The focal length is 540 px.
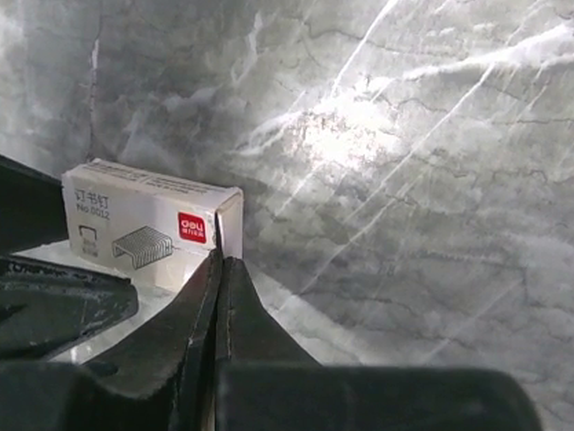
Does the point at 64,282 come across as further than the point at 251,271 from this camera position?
No

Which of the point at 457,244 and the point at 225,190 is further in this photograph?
the point at 225,190

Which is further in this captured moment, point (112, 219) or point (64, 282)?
point (112, 219)

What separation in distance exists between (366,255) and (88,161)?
99mm

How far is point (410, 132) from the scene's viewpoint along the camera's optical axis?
0.126 metres

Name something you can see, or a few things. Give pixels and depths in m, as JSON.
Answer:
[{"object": "box", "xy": [143, 227], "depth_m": 0.153}]

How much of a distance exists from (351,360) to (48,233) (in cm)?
10.6

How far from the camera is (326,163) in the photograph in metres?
0.138

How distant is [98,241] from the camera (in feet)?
0.535

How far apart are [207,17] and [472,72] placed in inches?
2.67

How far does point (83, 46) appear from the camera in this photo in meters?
0.163

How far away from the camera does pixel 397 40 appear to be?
12.0 cm

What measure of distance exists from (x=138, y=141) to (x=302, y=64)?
0.061m

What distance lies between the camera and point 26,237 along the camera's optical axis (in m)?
0.173

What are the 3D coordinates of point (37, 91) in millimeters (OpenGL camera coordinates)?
(-86, 43, -179)

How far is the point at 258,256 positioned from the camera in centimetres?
15.8

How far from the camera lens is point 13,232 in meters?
0.169

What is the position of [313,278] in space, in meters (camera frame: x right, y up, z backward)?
(0.007, -0.017, -0.151)
